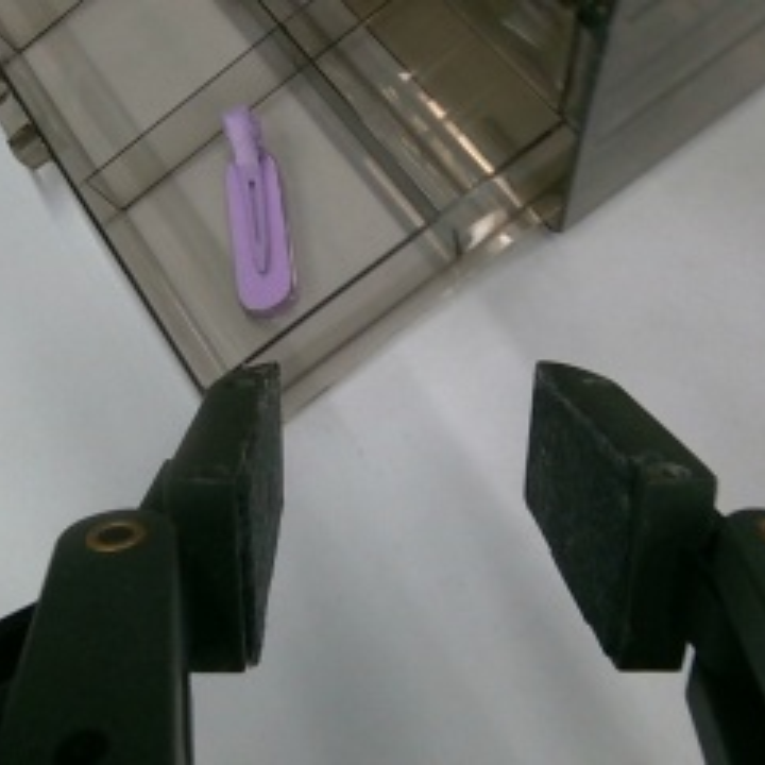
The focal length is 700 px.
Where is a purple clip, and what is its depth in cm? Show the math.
Position in the image: (259, 234)
Edges: (246, 108), (268, 314)
Size in pixels = sqrt((268 - 246)**2 + (314 - 108)**2) = 207 px
Actual size ~ 5.5 cm
Distance = focal length * actual size / size in pixels = 700 * 5.5 / 207 = 18.6 cm
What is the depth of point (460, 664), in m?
0.15
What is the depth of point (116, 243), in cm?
19.2
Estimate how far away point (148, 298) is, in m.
0.19
